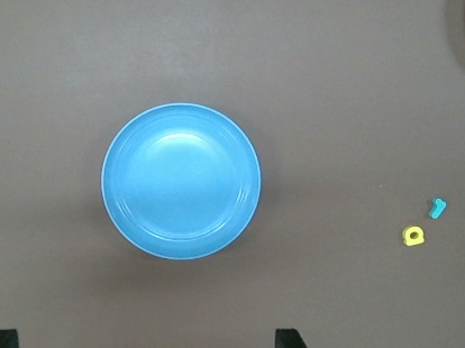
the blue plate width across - 0.199 m
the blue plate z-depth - 0.559 m
